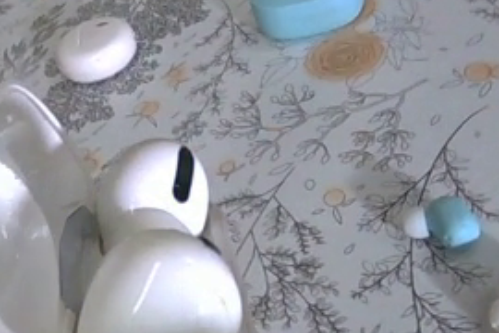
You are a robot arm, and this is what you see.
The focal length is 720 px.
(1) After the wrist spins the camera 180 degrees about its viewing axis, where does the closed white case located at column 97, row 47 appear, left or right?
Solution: Right
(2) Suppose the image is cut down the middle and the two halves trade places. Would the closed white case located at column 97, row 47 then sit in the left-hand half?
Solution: No
